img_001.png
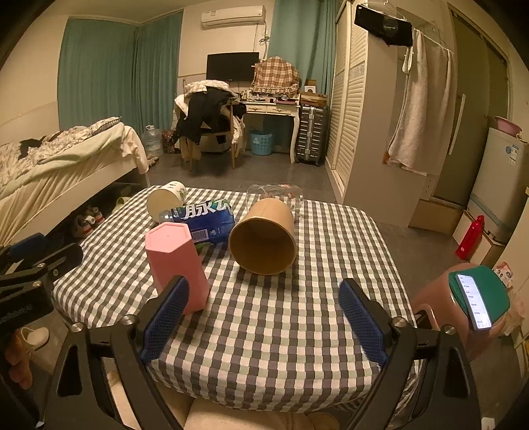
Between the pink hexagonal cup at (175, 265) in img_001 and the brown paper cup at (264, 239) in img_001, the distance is 173 millimeters.
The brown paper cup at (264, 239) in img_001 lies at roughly 327 millimeters from the camera.
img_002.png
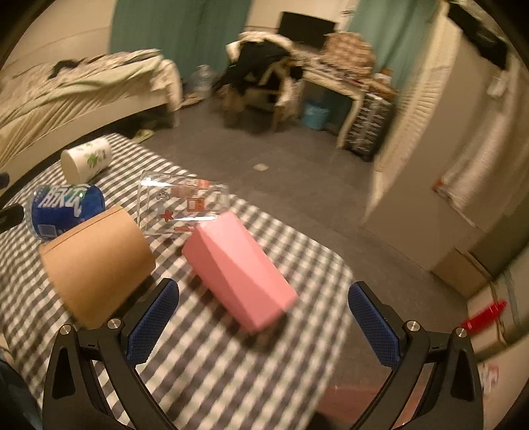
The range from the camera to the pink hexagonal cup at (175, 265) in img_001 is 175 millimeters.
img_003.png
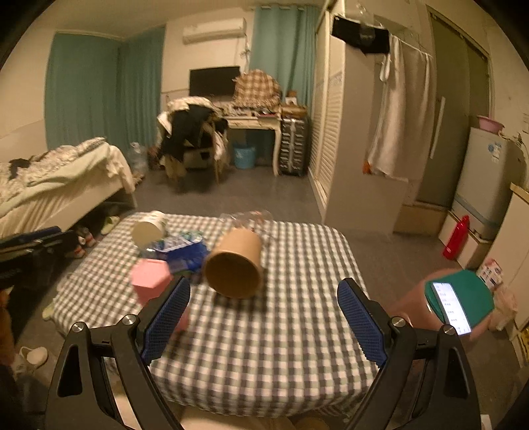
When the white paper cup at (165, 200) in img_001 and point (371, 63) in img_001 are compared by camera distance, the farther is point (371, 63) in img_001.
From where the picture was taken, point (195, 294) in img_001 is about 204 millimeters away.
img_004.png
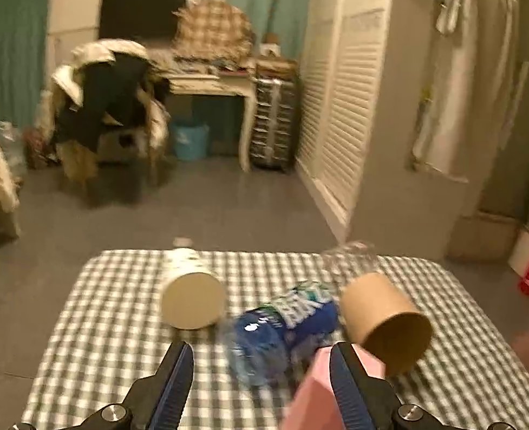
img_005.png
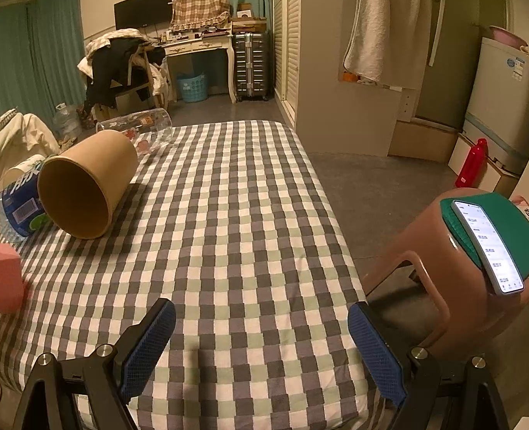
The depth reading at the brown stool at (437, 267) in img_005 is 265 millimeters.
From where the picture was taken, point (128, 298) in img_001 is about 211 millimeters away.
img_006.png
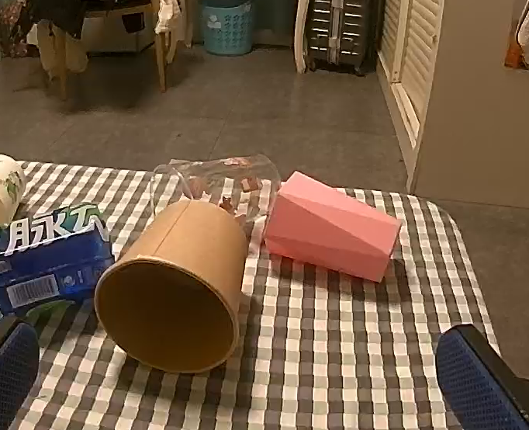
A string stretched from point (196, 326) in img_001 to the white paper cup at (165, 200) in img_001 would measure 231 millimeters.
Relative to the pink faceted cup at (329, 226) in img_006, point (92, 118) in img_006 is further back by 1474 millimeters.
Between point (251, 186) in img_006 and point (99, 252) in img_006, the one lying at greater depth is point (251, 186) in img_006.
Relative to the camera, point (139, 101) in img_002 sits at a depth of 1034 millimeters.
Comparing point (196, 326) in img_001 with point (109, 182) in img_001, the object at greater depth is point (109, 182) in img_001.
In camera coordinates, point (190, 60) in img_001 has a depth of 2153 millimeters.
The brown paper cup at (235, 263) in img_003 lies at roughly 354 millimeters from the camera.
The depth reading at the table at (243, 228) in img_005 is 190 millimeters.
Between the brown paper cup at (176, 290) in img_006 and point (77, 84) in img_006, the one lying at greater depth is point (77, 84) in img_006.
